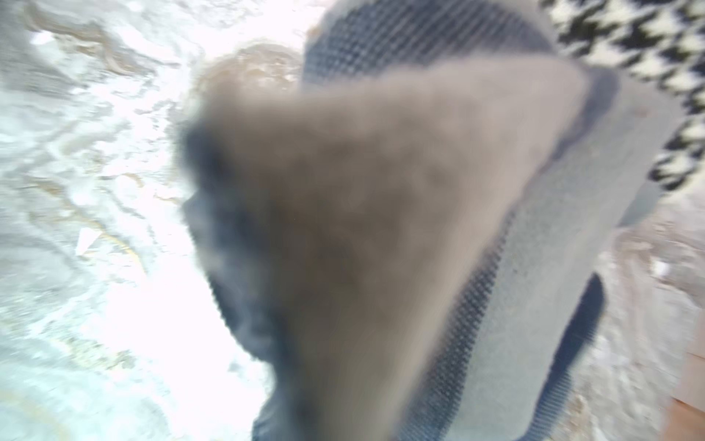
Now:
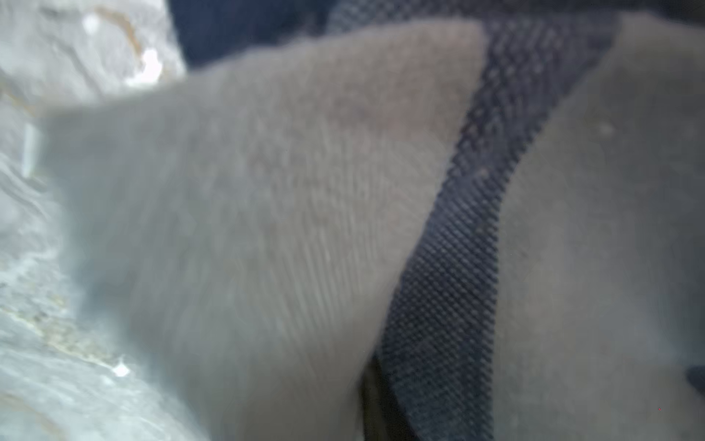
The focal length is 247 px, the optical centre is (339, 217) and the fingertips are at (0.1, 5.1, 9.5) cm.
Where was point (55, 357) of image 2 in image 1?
[75, 370]
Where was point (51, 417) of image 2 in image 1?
[64, 424]
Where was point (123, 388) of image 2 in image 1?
[119, 390]
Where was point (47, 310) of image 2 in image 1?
[76, 335]
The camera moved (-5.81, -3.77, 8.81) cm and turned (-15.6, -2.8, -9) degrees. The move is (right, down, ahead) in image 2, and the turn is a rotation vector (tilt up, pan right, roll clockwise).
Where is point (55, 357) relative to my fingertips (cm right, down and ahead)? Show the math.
In image 1: (75, 370)
Lens distortion: small
With the camera's turn undone = (75, 370) rotated by (15.6, 2.8, 9) degrees = (110, 250)
Shift in y = 250 - 357 = -107 px
Pixels from centre = 250 - 217 = 33 px
Depth = (focal length · move down - pixels from centre · move ahead) / shift = (247 · (-3.77) - 33 · 8.81) / (-107) = (-931.19 - 290.73) / (-107) = -1221.92 / (-107) = 11.4 cm
Right of the camera ≈ -13.1 cm
Down from the camera ≈ 6.1 cm
Offset = (right, down, depth) - fingertips = (-13.1, 6.1, 11.4) - (0.1, 5.1, 9.5) = (-13.2, 1.0, 1.9) cm
Between the fingers? no
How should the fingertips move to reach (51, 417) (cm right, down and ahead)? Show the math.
In image 1: (64, 424)
Lens distortion: small
With the camera's turn undone = (64, 424) rotated by (15.6, 2.8, 9) degrees = (105, 289)
Shift in y = 289 - 417 = -128 px
Pixels from centre = 289 - 217 = 72 px
Depth = (focal length · move down - pixels from centre · move ahead) / shift = (247 · (-3.77) - 72 · 8.81) / (-128) = (-931.19 - 634.32) / (-128) = -1565.51 / (-128) = 12.2 cm
Right of the camera ≈ -14.2 cm
Down from the camera ≈ 9.3 cm
Offset = (right, down, depth) - fingertips = (-14.2, 9.3, 12.2) - (0.1, 5.1, 9.5) = (-14.3, 4.2, 2.7) cm
Between the fingers? no
